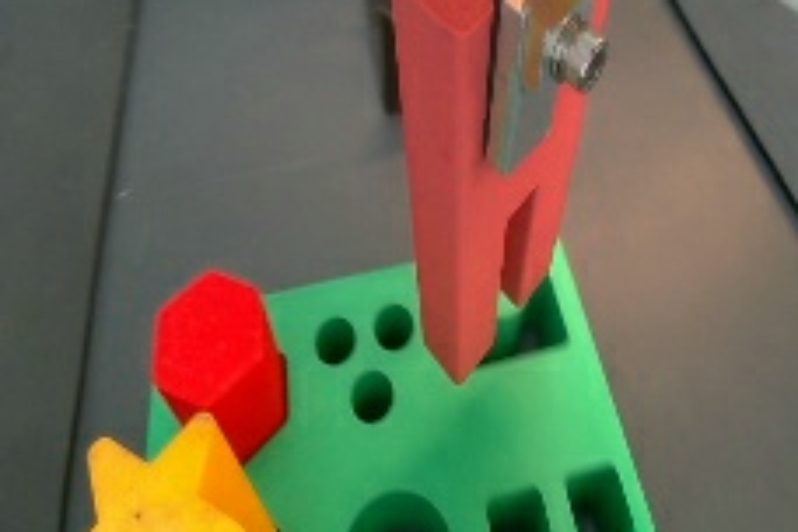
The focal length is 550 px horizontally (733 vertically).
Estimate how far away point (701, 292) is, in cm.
37.1
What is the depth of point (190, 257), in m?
0.37
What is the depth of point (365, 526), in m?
0.27
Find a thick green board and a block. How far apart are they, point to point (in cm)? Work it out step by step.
Thick green board: at (523, 474), depth ≈ 26.2 cm
Block: at (215, 351), depth ≈ 23.2 cm
Difference across the image ≈ 14.4 cm
Depth difference = 26.2 - 23.2 = 3.0 cm
Straight-line distance = sqrt(difference across the image^2 + depth difference^2) = sqrt(14.4^2 + 3.0^2) = 14.7 cm
